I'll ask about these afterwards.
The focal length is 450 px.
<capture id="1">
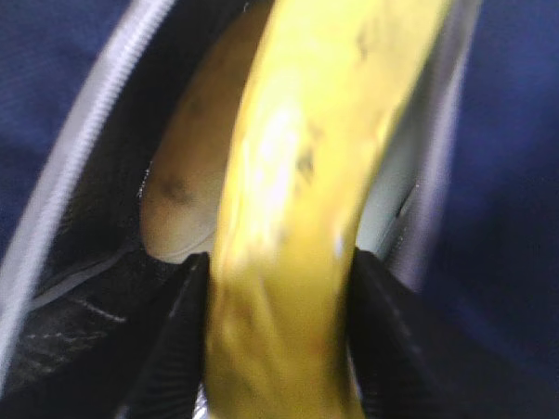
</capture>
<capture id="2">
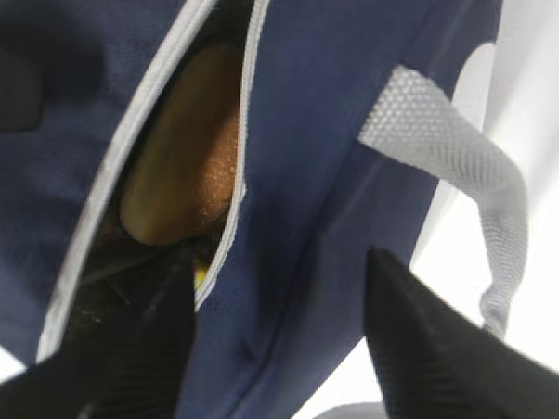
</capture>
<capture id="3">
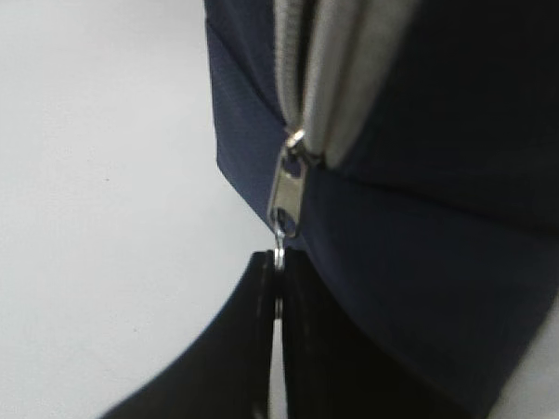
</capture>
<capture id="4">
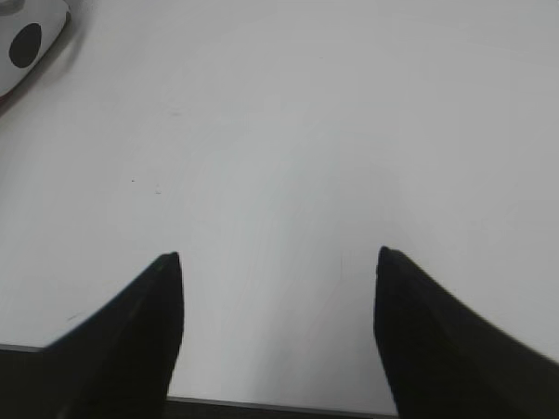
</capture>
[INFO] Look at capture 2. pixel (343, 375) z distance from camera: 33 centimeters
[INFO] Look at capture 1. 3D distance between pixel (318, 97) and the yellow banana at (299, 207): 2 centimeters
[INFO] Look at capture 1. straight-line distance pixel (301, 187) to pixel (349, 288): 3 centimeters
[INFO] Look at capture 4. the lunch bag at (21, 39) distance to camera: 45 centimeters
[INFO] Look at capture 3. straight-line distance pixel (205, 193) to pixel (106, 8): 17 centimeters
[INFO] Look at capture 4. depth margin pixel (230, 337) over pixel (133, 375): 26 centimeters
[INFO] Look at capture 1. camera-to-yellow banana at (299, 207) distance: 9 centimeters
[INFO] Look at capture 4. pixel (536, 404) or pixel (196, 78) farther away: pixel (196, 78)
